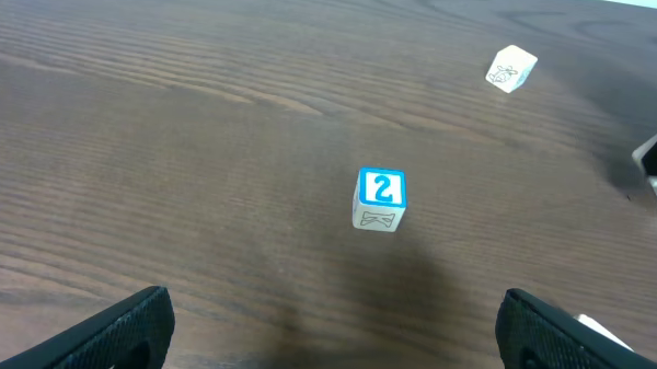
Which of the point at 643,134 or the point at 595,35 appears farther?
the point at 595,35

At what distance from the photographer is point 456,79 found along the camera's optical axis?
1.166ft

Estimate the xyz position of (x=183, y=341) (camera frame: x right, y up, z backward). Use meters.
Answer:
(-0.079, -0.085, -0.193)

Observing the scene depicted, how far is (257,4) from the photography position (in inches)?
16.21

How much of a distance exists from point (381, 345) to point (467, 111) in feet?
0.743

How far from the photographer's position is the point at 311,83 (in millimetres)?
332

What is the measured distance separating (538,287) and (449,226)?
67 millimetres

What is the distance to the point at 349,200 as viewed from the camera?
0.840 feet

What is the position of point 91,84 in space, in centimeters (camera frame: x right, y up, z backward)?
(-20.5, 8.6, -30.6)

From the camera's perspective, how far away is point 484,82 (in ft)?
1.171

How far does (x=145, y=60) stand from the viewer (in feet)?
1.090

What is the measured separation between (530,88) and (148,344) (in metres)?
0.395

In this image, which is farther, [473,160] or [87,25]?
[87,25]

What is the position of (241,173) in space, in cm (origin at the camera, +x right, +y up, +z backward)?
(-6.4, 0.8, -26.3)

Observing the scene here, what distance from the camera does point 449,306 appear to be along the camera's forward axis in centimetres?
21.6

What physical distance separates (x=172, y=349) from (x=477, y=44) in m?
0.412

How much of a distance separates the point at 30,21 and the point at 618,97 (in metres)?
0.605

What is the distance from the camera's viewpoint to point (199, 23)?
14.91 inches

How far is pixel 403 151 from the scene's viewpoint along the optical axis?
0.950ft

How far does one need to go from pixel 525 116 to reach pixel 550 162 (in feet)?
0.186

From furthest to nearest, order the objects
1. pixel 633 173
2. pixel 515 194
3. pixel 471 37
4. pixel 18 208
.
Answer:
1. pixel 471 37
2. pixel 633 173
3. pixel 515 194
4. pixel 18 208

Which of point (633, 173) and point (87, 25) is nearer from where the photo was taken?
point (633, 173)

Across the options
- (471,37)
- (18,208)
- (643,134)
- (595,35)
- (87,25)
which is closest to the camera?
(18,208)
